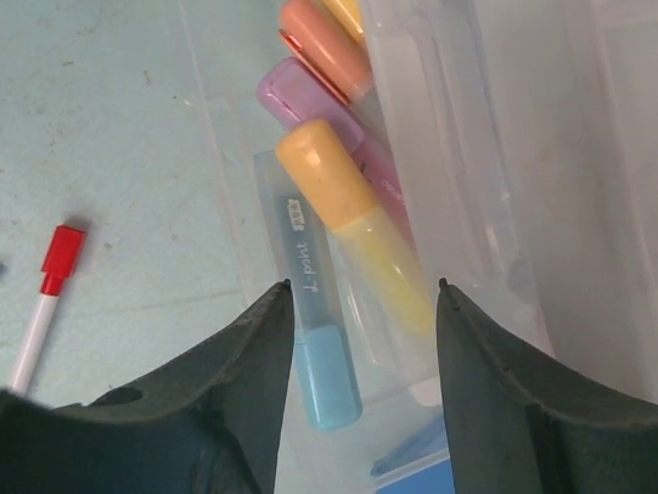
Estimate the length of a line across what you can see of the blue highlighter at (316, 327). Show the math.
True size ≈ 10.8 cm
Opposite edges: (283, 168), (337, 428)
Size in the image = √((337 − 283)² + (428 − 168)²) = 266 px
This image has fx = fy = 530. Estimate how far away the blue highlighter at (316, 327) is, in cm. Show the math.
Distance from the camera = focal length × true size / size in the image = 530 × 10.8 / 266 = 21.5 cm
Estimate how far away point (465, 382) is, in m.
0.103
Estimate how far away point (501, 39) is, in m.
0.106
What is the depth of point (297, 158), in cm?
19.6
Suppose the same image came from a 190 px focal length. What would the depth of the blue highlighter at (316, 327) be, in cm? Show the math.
Distance from the camera = focal length × true size / size in the image = 190 × 10.8 / 266 = 7.7 cm
